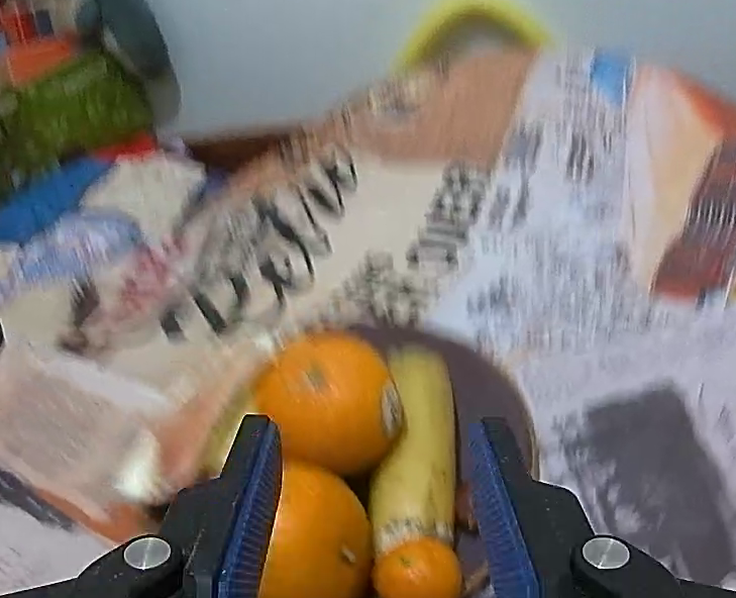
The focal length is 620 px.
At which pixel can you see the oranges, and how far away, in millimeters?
(327,404), 256 millimeters

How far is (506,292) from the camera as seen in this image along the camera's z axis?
1.420ft

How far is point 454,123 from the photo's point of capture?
600 millimetres

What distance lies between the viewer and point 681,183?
1.597 ft

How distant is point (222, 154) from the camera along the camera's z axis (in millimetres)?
1060

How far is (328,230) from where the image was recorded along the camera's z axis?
54.8cm

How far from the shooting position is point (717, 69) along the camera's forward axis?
4.130 feet

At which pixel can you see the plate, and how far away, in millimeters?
(505,393), 308 millimeters

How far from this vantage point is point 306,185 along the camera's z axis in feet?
1.85

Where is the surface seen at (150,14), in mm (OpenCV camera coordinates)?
(-599, -780, 1525)

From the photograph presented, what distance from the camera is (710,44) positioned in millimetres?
1227

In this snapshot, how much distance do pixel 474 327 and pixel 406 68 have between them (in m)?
1.24

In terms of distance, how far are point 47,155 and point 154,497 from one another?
144.8 cm

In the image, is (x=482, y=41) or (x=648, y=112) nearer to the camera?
(x=648, y=112)

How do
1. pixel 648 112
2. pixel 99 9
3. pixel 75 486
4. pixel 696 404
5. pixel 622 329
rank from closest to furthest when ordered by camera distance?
pixel 696 404 → pixel 75 486 → pixel 622 329 → pixel 648 112 → pixel 99 9

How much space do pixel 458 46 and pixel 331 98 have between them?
15.17 inches

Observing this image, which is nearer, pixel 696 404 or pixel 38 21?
pixel 696 404

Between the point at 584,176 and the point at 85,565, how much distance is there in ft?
1.61

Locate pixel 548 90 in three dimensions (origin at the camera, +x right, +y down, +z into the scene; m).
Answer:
(0.187, -0.214, 0.602)
